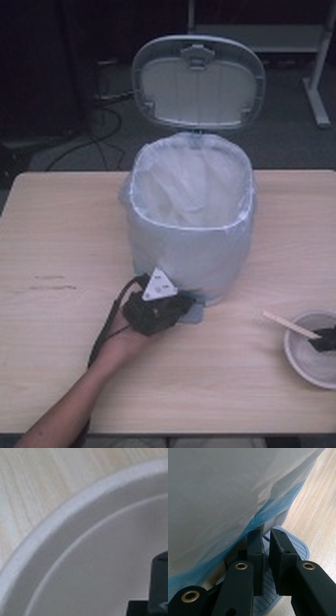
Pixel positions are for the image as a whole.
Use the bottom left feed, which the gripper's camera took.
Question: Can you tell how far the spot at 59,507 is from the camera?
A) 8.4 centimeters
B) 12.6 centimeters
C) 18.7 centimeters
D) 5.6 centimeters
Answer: B) 12.6 centimeters

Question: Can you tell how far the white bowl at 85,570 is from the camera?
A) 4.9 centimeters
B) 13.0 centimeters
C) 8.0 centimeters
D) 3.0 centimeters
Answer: B) 13.0 centimeters

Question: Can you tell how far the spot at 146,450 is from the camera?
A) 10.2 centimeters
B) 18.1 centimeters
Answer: B) 18.1 centimeters

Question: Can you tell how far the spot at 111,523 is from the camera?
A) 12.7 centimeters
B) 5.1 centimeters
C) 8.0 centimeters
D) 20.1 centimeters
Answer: A) 12.7 centimeters

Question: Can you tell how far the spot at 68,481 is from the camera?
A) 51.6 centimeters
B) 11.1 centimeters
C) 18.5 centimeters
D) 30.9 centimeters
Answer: C) 18.5 centimeters

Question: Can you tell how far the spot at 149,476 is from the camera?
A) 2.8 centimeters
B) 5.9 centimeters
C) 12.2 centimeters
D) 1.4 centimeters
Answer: C) 12.2 centimeters

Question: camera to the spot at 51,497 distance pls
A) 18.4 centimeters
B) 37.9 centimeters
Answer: A) 18.4 centimeters

